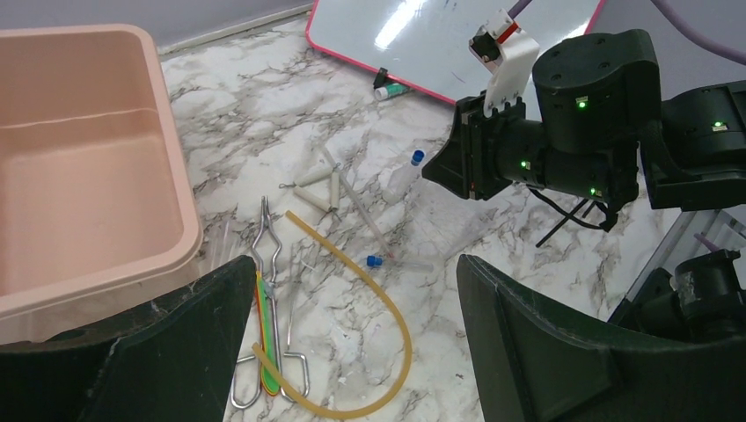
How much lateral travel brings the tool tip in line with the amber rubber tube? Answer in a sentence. To be in line with the amber rubber tube, the fingertips should slide 0.097 meters to the left.
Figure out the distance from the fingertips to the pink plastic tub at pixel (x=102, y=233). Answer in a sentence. The distance from the fingertips to the pink plastic tub is 0.406 meters.
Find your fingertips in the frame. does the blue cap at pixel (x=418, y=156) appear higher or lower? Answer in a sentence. The blue cap at pixel (x=418, y=156) is higher in the frame.
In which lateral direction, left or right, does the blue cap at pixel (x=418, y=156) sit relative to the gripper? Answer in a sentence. In this image, the blue cap at pixel (x=418, y=156) sits on the gripper's right.
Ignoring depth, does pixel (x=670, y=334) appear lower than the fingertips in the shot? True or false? True.
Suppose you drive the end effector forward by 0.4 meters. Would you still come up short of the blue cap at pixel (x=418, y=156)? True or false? False
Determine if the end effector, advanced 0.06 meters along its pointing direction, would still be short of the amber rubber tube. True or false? False
